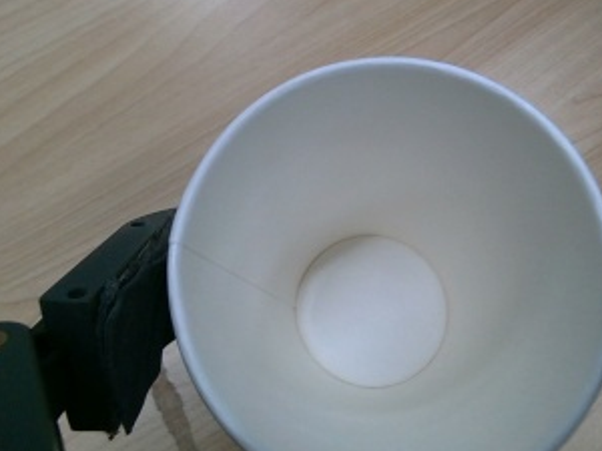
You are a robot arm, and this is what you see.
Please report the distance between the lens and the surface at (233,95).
0.189 m
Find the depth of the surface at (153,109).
0.187 m
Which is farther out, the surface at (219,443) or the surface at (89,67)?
the surface at (89,67)
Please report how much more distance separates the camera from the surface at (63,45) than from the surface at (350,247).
0.057 m
